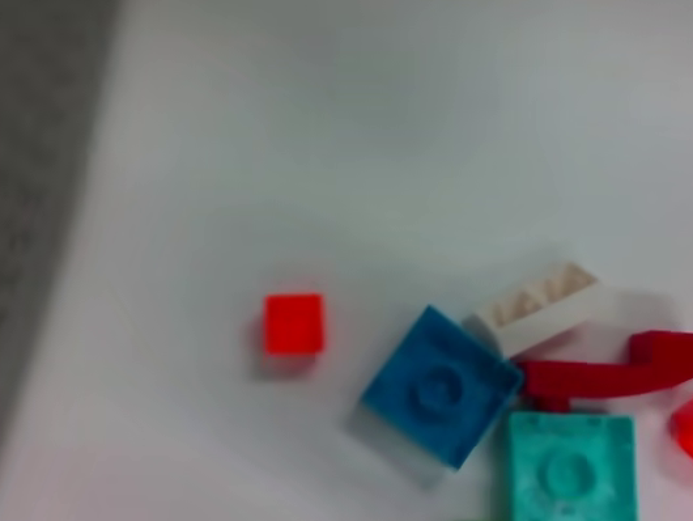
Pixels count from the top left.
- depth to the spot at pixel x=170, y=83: 0.231m
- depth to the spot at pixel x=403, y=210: 0.227m
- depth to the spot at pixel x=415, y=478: 0.216m
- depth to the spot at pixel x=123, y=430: 0.217m
